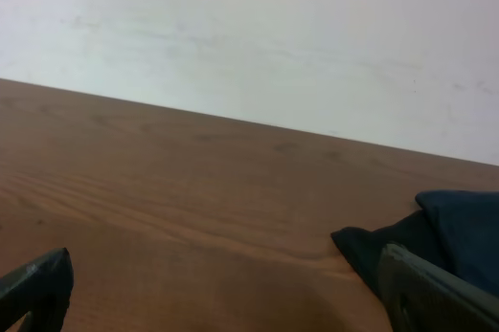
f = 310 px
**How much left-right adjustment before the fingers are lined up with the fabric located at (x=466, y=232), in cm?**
Close to 27.6cm to the right.

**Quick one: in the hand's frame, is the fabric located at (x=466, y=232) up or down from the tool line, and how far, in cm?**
The gripper should go 15.0cm down.

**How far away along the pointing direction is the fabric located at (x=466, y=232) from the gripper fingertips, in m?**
0.213m.

